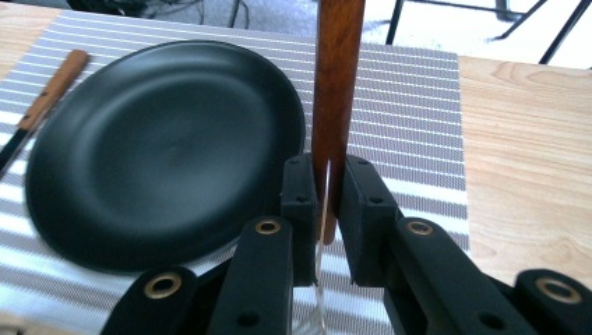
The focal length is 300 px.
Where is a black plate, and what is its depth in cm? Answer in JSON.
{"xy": [169, 138], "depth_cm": 25.4}
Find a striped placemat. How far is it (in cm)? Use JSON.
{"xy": [405, 136], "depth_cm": 25.2}
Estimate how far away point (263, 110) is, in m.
0.256
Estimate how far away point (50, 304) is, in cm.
20.4
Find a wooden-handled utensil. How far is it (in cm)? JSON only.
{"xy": [339, 18], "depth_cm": 6.9}
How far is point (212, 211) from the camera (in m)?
0.219
